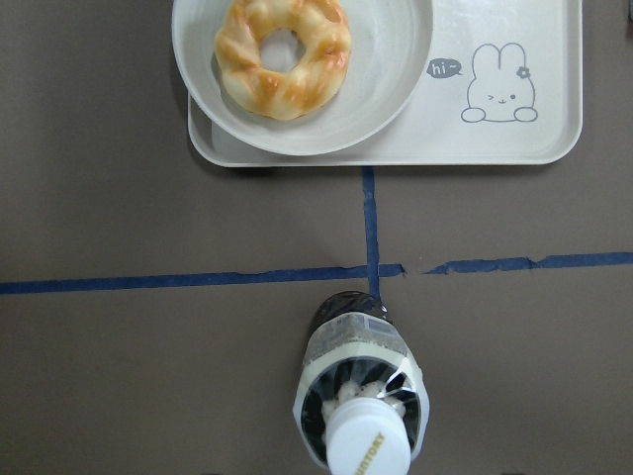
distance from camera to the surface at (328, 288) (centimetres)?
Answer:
37.6 centimetres.
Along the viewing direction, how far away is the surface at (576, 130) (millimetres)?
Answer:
360 millimetres.
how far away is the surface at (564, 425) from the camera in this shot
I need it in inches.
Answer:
14.5 inches.
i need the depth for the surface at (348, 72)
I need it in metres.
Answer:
0.367 metres.
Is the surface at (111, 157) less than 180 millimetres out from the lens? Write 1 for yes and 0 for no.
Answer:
0
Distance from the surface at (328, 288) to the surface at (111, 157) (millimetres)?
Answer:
212 millimetres.
